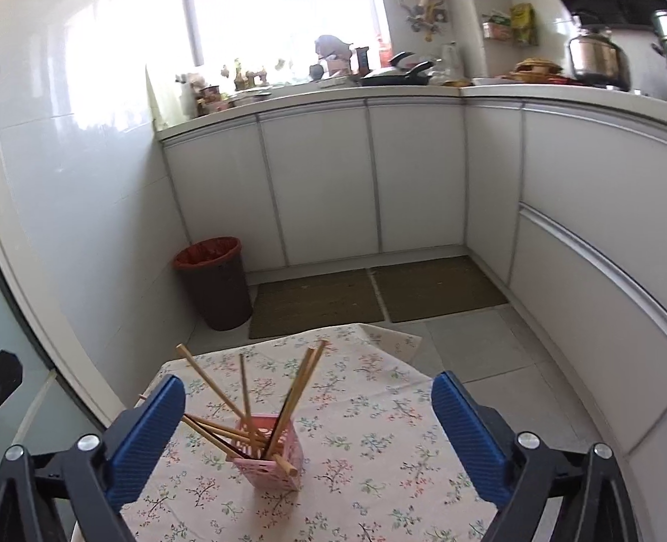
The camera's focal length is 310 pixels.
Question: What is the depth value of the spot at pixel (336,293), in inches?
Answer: 49.4 in

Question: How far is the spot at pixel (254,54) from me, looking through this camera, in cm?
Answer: 138.1 cm

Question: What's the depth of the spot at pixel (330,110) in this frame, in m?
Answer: 1.030 m

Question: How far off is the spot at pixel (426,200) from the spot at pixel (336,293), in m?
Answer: 0.542 m

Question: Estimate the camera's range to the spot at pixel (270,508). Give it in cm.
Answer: 32.5 cm

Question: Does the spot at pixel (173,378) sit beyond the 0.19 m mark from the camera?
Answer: No

